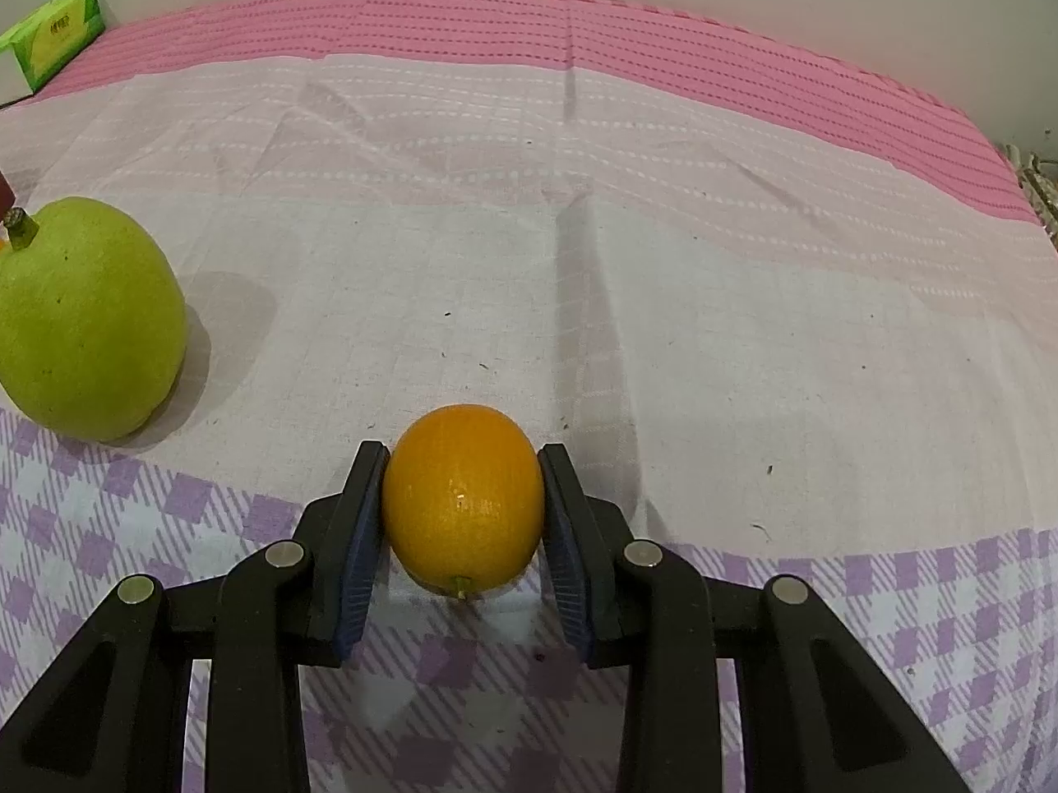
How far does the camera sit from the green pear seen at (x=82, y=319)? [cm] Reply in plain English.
Relative to the camera, the green pear seen at (x=82, y=319) sits at a depth of 9.5 centimetres.
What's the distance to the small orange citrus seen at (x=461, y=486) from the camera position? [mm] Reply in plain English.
Along the camera's viewing axis, the small orange citrus seen at (x=461, y=486) is 94 millimetres out.
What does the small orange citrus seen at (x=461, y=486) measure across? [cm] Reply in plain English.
From the image, the width of the small orange citrus seen at (x=461, y=486) is estimated at 3.4 centimetres.
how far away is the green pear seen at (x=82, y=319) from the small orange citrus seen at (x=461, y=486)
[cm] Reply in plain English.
Straight-line distance, the small orange citrus seen at (x=461, y=486) to the green pear seen at (x=82, y=319): 9.4 centimetres.
